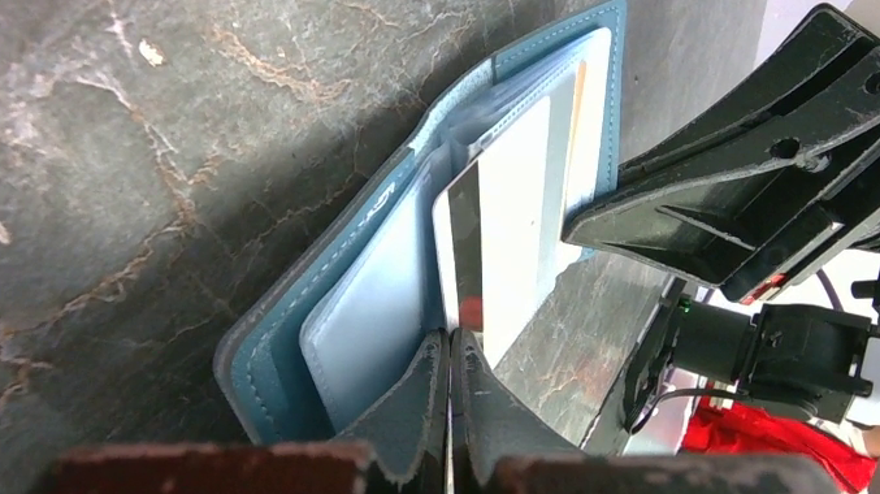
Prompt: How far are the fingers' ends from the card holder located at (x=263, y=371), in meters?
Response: 0.060

